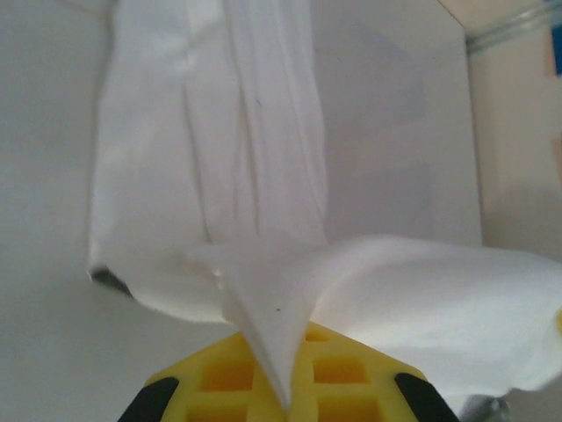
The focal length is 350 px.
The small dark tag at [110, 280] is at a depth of 21.2 centimetres.
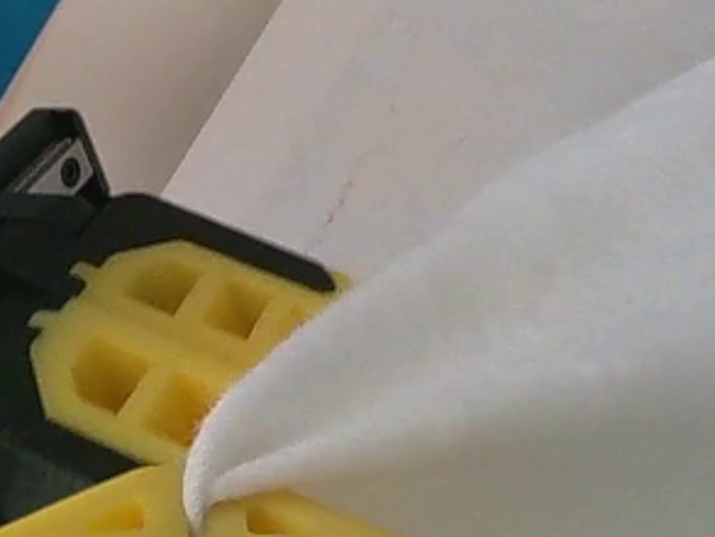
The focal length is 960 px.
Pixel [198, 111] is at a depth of 76.7 centimetres.
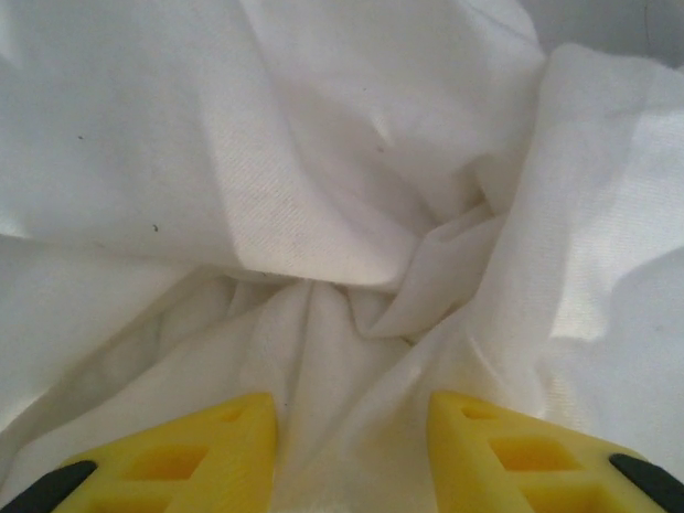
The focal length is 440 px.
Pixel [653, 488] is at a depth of 5.6 centimetres.
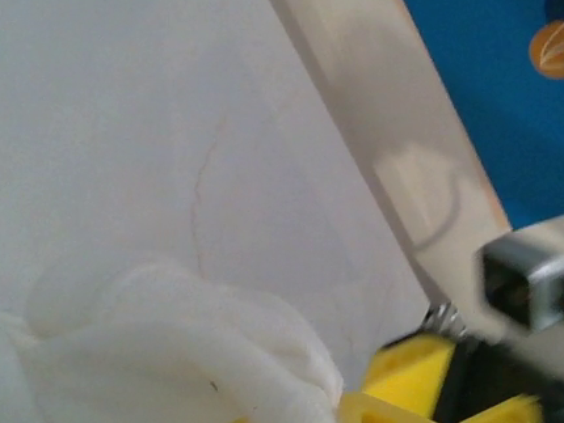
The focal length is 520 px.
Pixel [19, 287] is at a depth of 30.7 centimetres.
